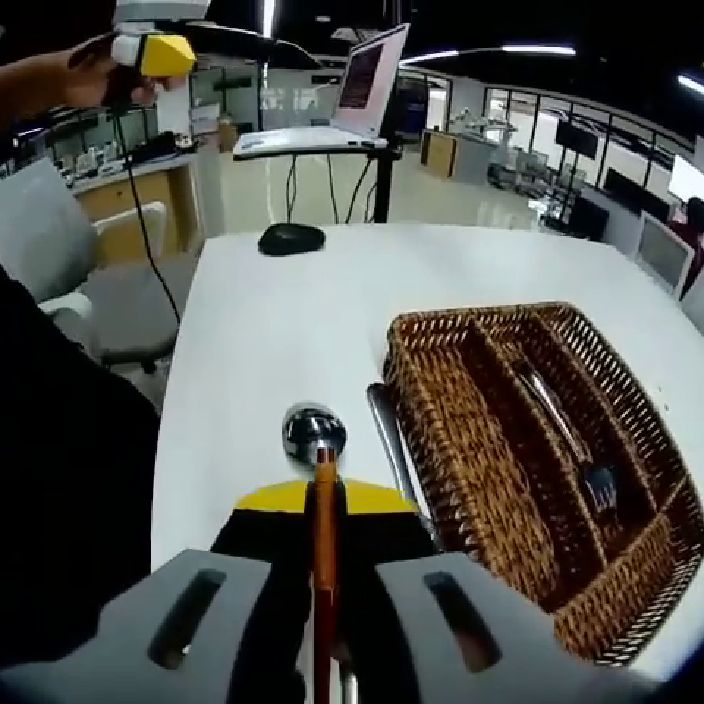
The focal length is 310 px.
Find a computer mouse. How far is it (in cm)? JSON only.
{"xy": [285, 238], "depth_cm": 42.9}
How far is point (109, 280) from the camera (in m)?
0.872
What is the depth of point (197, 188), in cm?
164.3
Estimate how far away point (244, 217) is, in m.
2.783
